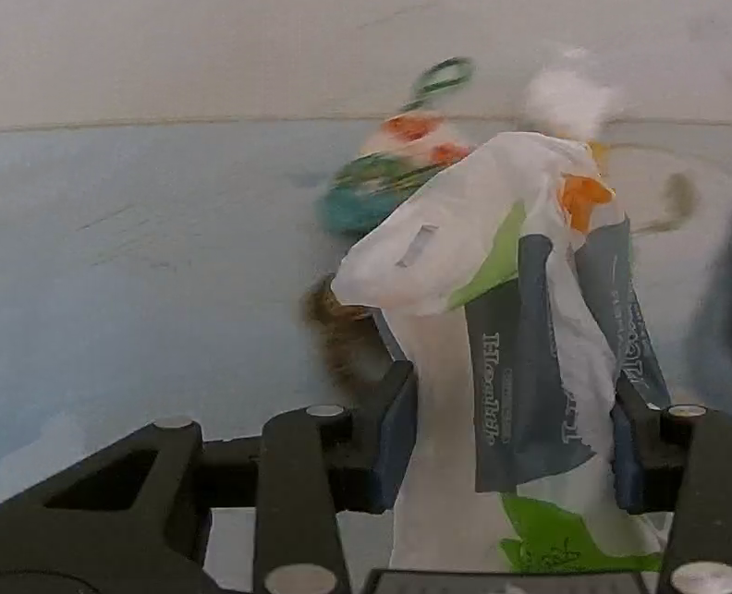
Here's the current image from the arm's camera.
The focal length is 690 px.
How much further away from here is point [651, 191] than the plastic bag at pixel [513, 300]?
211 millimeters.

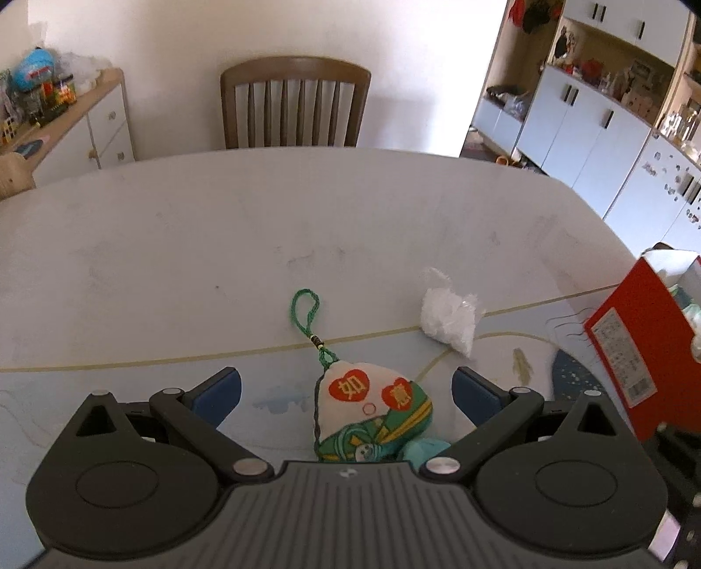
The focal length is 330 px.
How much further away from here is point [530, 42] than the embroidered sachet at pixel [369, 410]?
1770 millimeters.

